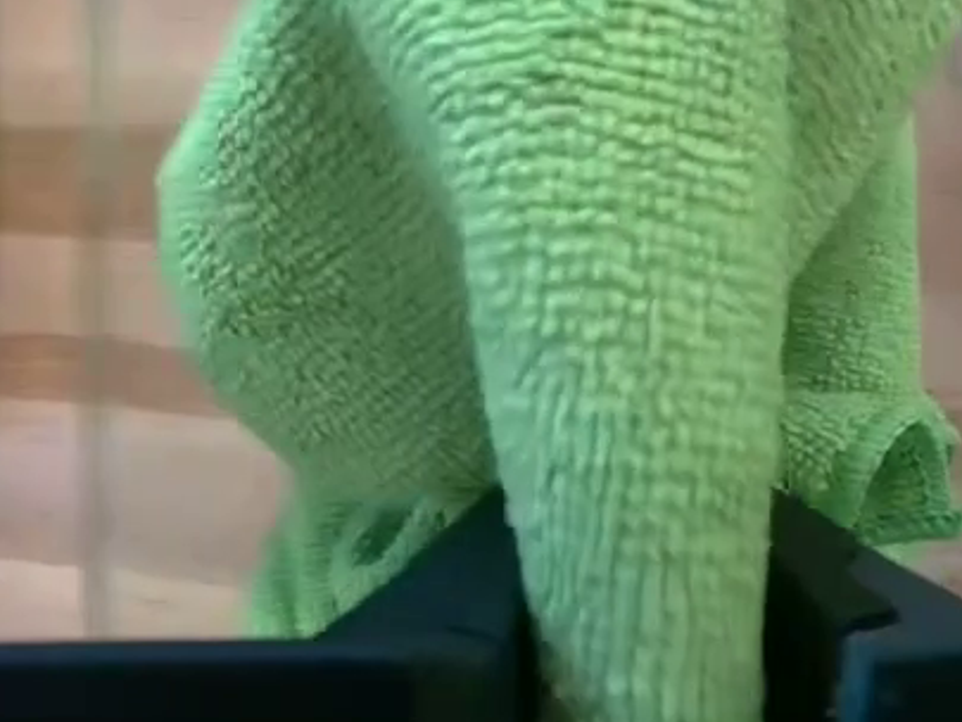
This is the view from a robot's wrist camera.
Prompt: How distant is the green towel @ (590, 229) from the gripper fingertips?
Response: Looks like 54 mm.

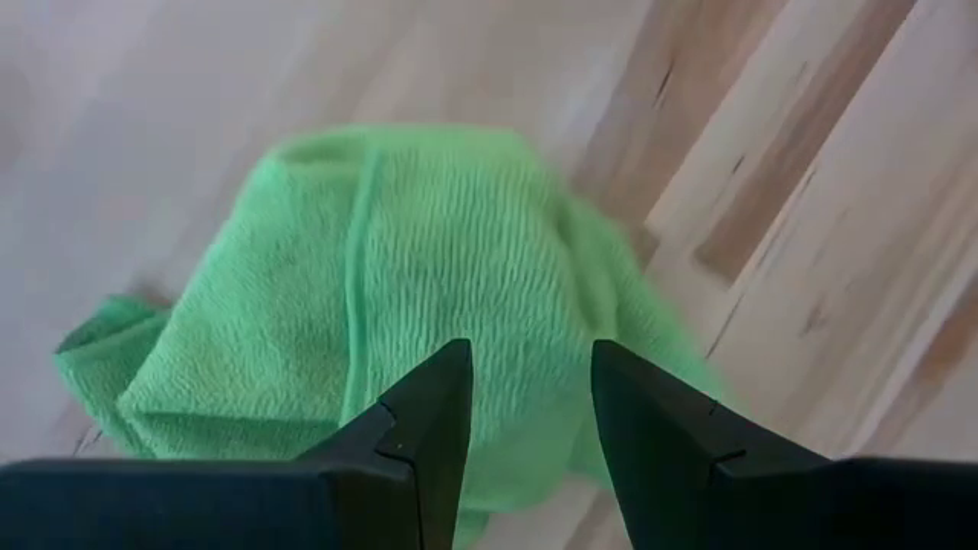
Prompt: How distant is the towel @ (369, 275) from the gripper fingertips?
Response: Looks like 50 mm.

